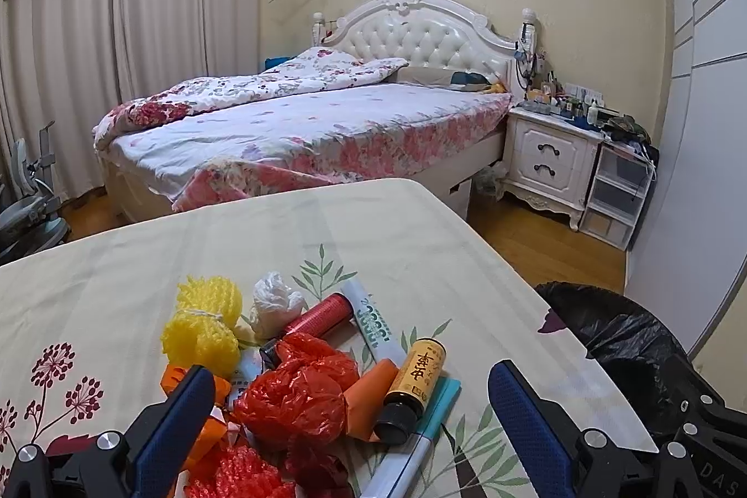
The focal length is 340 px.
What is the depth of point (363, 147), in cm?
85.9
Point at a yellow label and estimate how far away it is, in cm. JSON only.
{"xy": [421, 370], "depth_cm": 18.6}
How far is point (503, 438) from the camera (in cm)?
17.0
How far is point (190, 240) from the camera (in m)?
0.36
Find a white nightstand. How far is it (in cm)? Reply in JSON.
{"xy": [550, 156], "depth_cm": 149.1}
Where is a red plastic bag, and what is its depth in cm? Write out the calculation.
Pixel: (313, 352)
Endpoints: (279, 341), (358, 377)
Size in the image = √((358 - 279)² + (377 - 341)²) = 87 px
True size ≈ 5.1 cm
Depth = focal length × true size / size in the image = 340 × 5.1 / 87 = 19.9 cm
